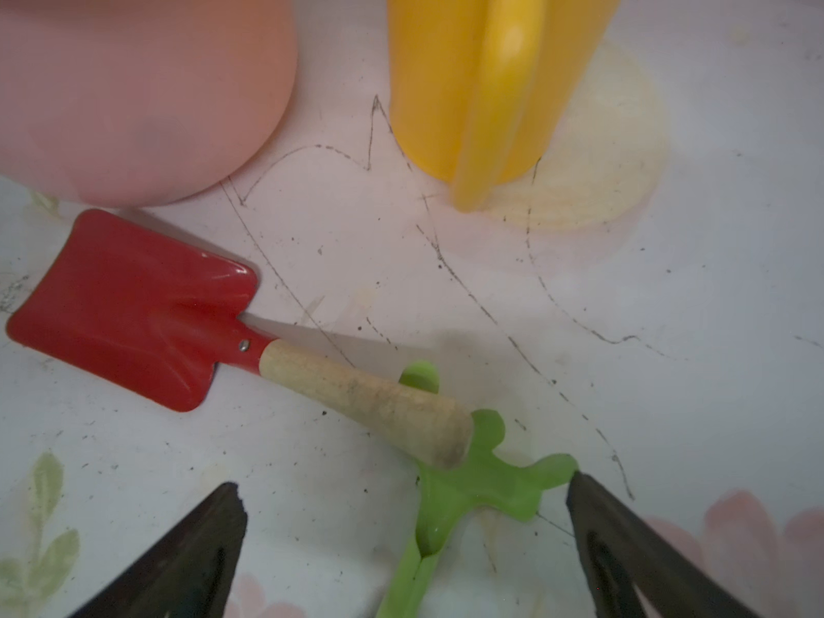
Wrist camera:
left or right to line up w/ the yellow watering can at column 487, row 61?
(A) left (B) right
(B) right

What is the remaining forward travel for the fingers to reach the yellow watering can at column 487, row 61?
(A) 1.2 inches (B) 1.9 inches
(B) 1.9 inches

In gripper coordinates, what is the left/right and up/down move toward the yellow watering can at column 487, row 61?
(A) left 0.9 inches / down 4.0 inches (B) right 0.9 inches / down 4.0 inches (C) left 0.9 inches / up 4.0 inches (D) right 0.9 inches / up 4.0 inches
(D) right 0.9 inches / up 4.0 inches

